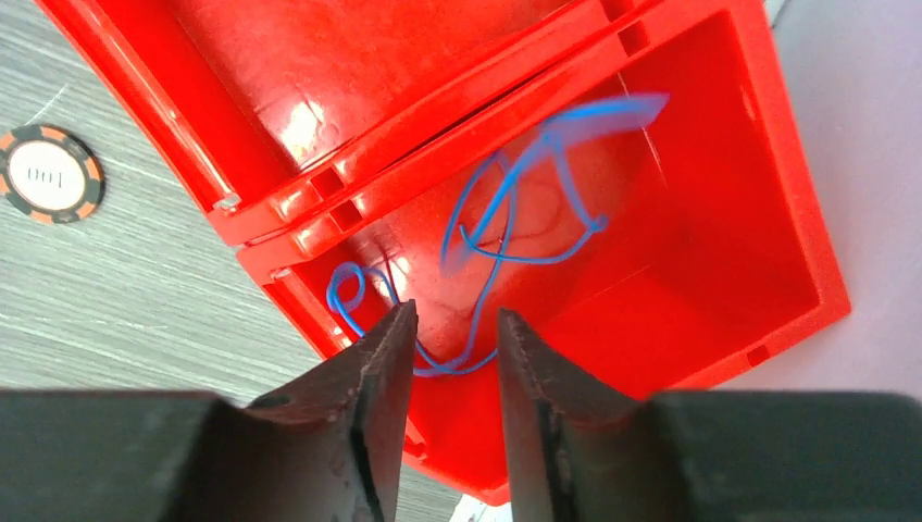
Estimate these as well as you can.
How far is the red tray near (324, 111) from me, looking through this camera? Tell me briefly.

About 19.2 cm.

Does the red tray sit on the left-hand side of the gripper in this picture?

yes

